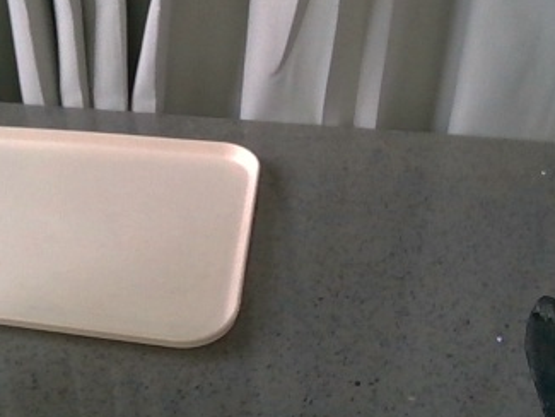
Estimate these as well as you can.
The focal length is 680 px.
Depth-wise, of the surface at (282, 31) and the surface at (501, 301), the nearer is the surface at (501, 301).
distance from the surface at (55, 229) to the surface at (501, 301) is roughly 0.313 m
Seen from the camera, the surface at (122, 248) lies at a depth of 0.482 m.
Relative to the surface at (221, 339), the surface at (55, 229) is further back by 0.072 m.
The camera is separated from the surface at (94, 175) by 0.556 m.
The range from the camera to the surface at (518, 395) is 0.407 m.
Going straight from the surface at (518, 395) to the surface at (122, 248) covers 0.267 m.
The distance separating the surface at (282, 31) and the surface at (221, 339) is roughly 0.273 m.
